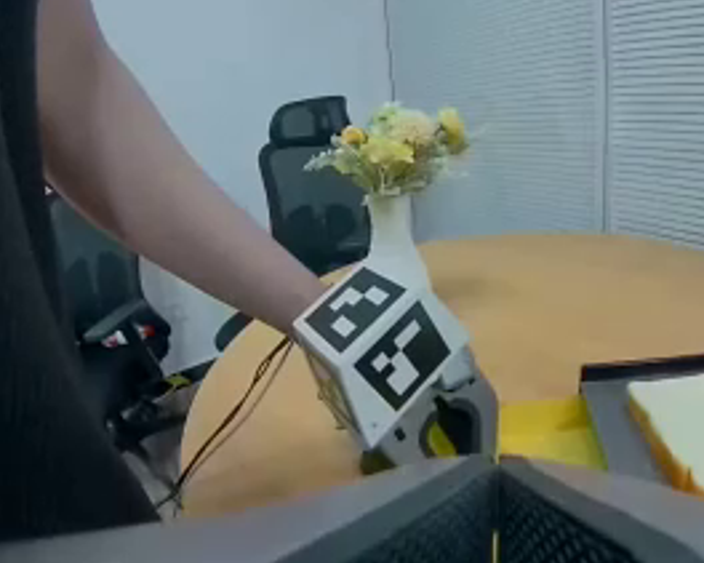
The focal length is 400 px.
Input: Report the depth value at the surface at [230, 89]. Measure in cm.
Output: 172 centimetres
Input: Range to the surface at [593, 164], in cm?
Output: 94 centimetres
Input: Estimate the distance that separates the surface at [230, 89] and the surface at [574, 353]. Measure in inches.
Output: 69 inches
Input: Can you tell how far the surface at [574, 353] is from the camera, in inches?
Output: 18 inches
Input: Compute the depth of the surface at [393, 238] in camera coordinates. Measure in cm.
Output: 57 centimetres
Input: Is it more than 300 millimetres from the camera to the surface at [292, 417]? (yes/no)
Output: yes
